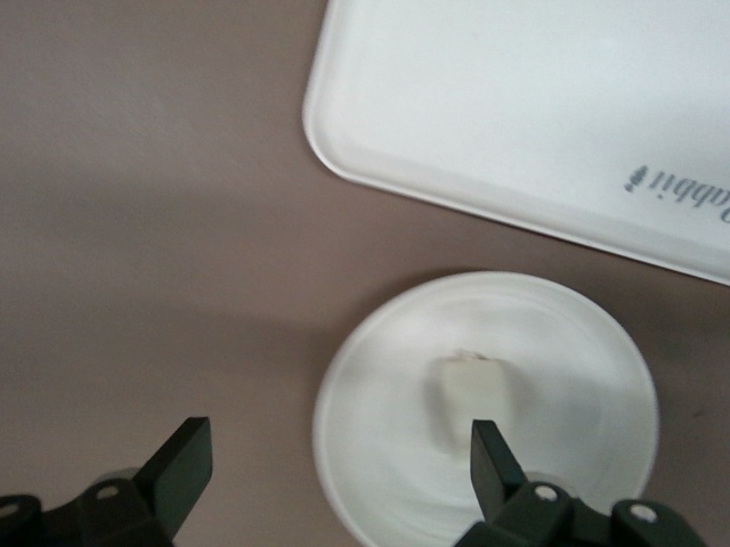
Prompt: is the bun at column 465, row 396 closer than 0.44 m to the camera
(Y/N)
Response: Y.

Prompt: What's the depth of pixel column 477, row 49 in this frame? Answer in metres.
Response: 0.238 m.

